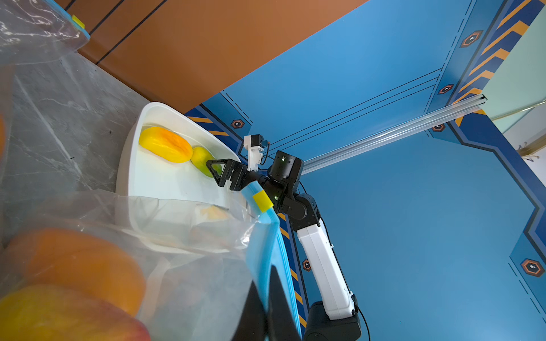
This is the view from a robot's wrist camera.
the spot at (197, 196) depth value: 503mm.
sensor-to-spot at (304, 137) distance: 783mm.
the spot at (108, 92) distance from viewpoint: 384mm.
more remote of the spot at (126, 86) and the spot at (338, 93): The spot at (338, 93).
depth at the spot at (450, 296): 622mm.
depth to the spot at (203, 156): 525mm.
